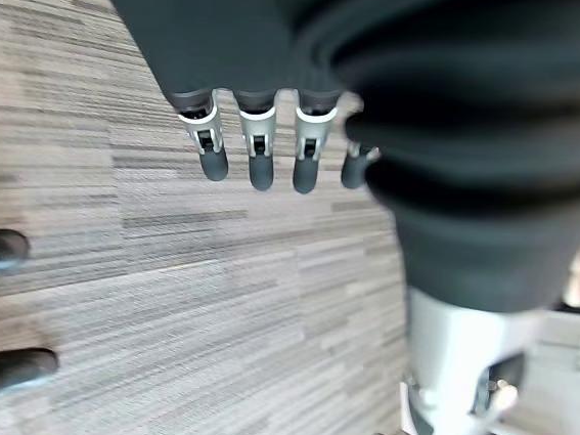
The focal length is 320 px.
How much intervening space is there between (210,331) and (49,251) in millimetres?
328

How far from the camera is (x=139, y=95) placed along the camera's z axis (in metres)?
0.587

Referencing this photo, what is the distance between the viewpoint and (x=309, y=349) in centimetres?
86.0

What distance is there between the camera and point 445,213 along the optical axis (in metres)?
0.054

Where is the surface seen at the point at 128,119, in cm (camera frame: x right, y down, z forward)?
(-27.9, -16.9, 57.7)

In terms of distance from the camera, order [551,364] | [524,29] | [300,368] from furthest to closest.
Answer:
[551,364] → [300,368] → [524,29]

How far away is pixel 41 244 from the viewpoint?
0.507 metres

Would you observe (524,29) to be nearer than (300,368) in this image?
Yes

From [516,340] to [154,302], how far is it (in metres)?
0.641

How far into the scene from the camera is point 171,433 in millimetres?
625

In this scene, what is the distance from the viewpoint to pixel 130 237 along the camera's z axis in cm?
58.4

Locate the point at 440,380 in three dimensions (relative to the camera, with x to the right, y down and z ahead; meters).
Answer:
(0.040, 0.044, 0.080)

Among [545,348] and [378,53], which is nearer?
[378,53]

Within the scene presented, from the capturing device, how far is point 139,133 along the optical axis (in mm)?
589

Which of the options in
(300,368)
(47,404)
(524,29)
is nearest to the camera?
(524,29)

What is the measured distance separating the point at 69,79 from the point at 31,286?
0.326 meters

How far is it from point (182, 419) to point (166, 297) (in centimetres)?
26.0

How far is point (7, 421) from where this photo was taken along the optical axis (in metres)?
0.471

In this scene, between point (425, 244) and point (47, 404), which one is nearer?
point (425, 244)

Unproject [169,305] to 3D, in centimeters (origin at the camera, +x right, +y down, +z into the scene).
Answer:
(-23.8, 17.5, 62.9)

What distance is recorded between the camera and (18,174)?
1.609 feet

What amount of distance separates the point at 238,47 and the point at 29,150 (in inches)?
22.74

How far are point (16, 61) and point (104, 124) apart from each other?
13.1 centimetres
